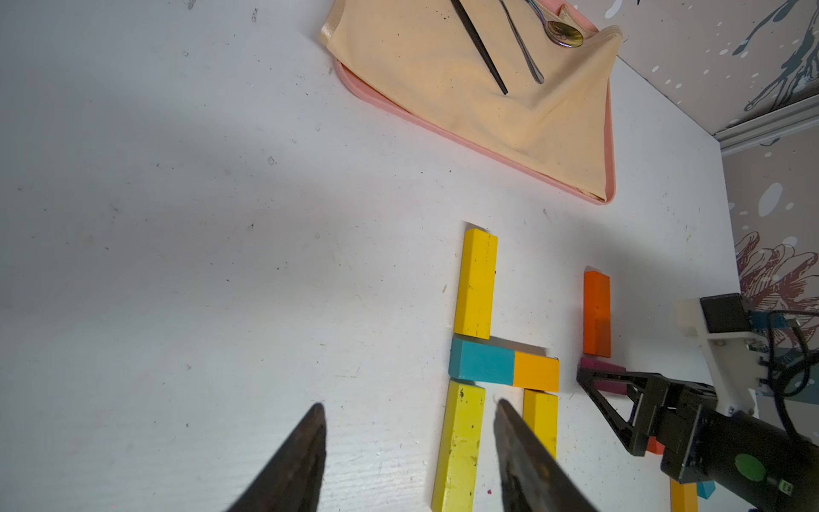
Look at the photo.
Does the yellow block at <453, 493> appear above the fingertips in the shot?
No

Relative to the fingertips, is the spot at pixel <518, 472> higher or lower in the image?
Lower

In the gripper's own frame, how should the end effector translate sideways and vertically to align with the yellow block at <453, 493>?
Right 3.5 centimeters, down 16.2 centimeters

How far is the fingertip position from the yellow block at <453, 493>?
17.4 centimeters

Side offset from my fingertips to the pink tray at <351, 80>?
Left 4.6 centimeters

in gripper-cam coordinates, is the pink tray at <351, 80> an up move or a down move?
Up

